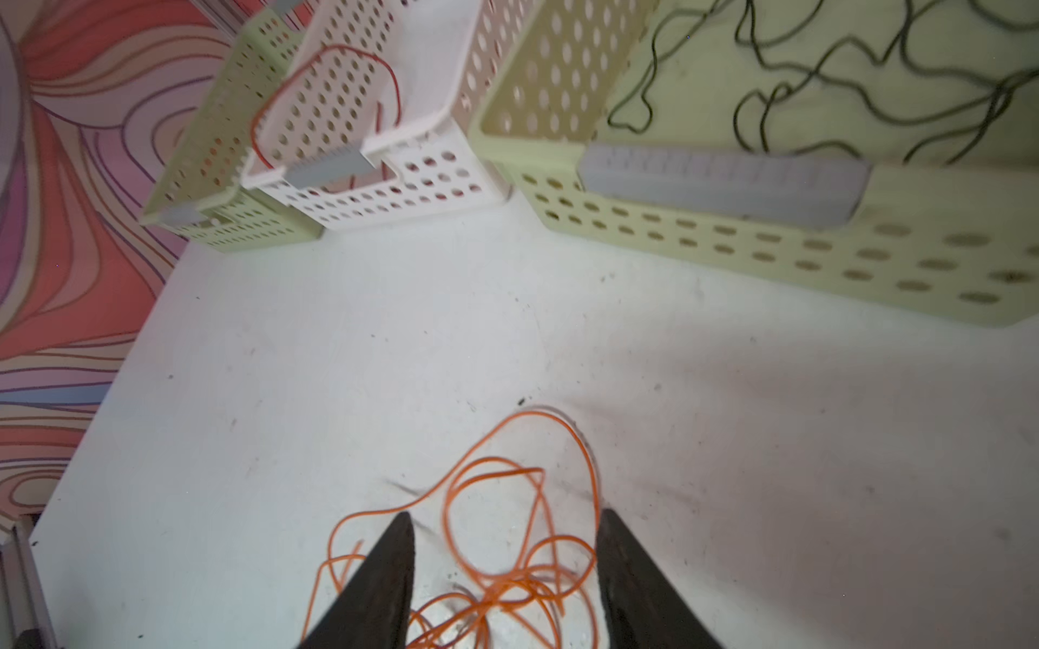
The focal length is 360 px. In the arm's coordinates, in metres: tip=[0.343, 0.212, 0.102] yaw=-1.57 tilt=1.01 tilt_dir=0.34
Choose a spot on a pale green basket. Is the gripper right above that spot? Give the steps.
Pale green basket: pixel (247, 222)
Spot straight below the gripper: (586, 521)
Error right in the picture ≈ -0.290 m
Error up in the picture ≈ 0.240 m
Picture right, in the arm's axes = (cos(yaw), sin(yaw)) = (cos(-1.57), sin(-1.57)) = (0.001, -1.000)
Picture up, in the arm's axes = (-sin(yaw), cos(yaw)) = (1.000, 0.001)
Move = error right × picture right + error up × picture up = -0.290 × (0.001, -1.000) + 0.240 × (1.000, 0.001) = (0.240, 0.290) m
Goal = tip + move = (0.343, 0.212) + (0.240, 0.290) = (0.583, 0.502) m
Length of the move = √(0.240² + 0.290²) = 0.376 m
Lined up (within 0.02 m)? 0.376 ≥ 0.02, so no
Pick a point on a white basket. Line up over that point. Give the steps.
White basket: pixel (441, 41)
Spot straight below the gripper: (586, 521)
Error right in the picture ≈ -0.101 m
Error up in the picture ≈ 0.413 m
Picture right, in the arm's axes = (cos(yaw), sin(yaw)) = (cos(-1.57), sin(-1.57)) = (0.001, -1.000)
Picture up, in the arm's axes = (-sin(yaw), cos(yaw)) = (1.000, 0.001)
Move = error right × picture right + error up × picture up = -0.101 × (0.001, -1.000) + 0.413 × (1.000, 0.001) = (0.413, 0.101) m
Goal = tip + move = (0.343, 0.212) + (0.413, 0.101) = (0.756, 0.313) m
Length of the move = √(0.413² + 0.101²) = 0.425 m
Lined up before moving (within 0.02 m)? 0.425 ≥ 0.02, so no
